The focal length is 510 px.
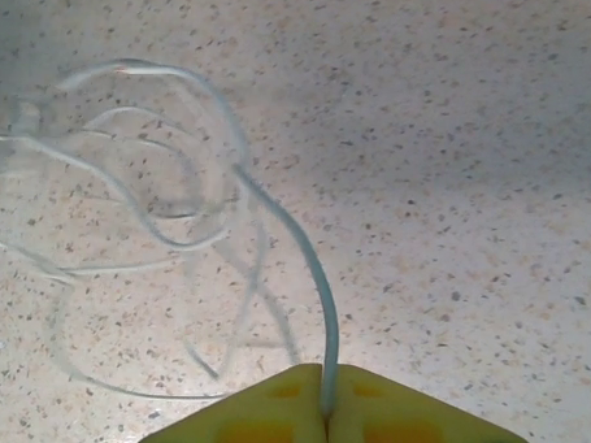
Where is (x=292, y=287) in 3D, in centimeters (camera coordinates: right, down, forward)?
(-0.1, 2.9, 22.8)

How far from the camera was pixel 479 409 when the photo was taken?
212 mm

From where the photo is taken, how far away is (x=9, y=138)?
25.7 centimetres

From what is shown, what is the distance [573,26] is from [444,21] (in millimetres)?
53

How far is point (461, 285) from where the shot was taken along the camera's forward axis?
21.4 centimetres

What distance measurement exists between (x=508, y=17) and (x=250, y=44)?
0.114 meters

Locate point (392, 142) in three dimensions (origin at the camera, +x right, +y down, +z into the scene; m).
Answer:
(0.043, -0.035, 0.219)

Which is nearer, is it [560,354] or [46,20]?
[560,354]

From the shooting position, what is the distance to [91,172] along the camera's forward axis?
24.8cm

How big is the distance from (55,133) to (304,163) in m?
0.125

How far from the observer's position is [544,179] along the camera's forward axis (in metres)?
0.207

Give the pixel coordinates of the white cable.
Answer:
(139, 212)

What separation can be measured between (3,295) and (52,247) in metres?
0.036

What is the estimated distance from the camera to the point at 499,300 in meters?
0.210

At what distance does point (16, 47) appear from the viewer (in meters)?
0.256

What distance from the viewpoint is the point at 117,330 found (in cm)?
24.5

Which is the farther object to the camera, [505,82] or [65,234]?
[65,234]

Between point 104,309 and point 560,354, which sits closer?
point 560,354
